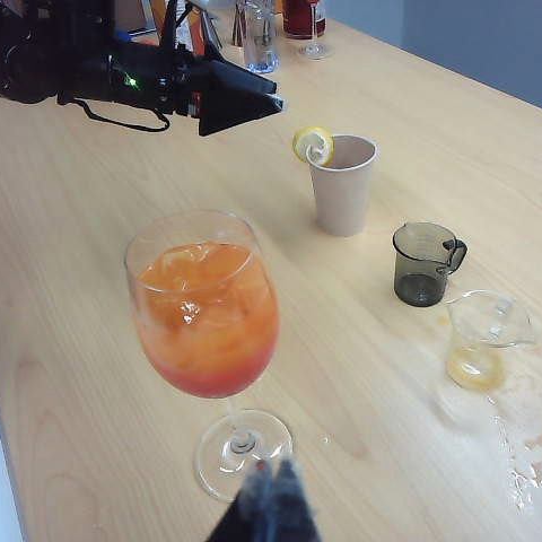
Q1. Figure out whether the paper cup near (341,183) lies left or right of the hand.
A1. Right.

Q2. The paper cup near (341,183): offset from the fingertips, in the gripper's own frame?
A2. Right by 0.018 m; down by 0.116 m; forward by 0.428 m.

